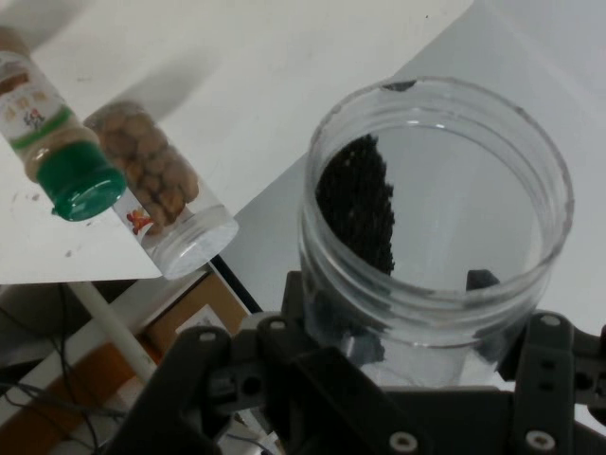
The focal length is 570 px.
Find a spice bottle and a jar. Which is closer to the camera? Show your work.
Spice bottle: pixel (62, 156), depth ≈ 27.3 cm
Jar: pixel (173, 213), depth ≈ 39.3 cm
Compare the depths: 27.3 < 39.3
Closer: spice bottle
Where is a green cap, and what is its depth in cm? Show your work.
Pixel: (80, 182)
Endpoints: (65, 146), (97, 214)
Apparent span = √((97 - 65)² + (214 - 146)²) = 75 px
Physical span ≈ 3.7 cm
Depth = focal length · physical span / apparent span = 570 · 3.7 / 75 = 28.1 cm
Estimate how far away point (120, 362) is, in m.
1.216
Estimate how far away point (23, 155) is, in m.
0.279
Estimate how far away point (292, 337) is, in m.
0.136
